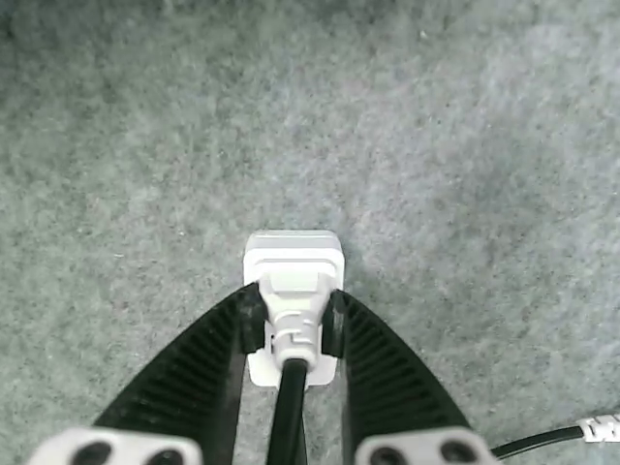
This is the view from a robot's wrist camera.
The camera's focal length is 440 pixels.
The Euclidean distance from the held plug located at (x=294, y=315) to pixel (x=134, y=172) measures 6.5 centimetres.
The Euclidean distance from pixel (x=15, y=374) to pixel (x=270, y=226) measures 10.7 centimetres.
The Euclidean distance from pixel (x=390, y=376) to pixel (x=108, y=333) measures 10.7 centimetres.
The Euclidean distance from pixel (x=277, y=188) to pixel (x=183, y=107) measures 3.7 centimetres.
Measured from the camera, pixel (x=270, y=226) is 14.7 centimetres away.
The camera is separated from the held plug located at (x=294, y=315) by 12.1 centimetres.
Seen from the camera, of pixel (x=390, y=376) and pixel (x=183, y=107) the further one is pixel (x=183, y=107).
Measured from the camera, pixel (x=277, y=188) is 14.2 centimetres away.
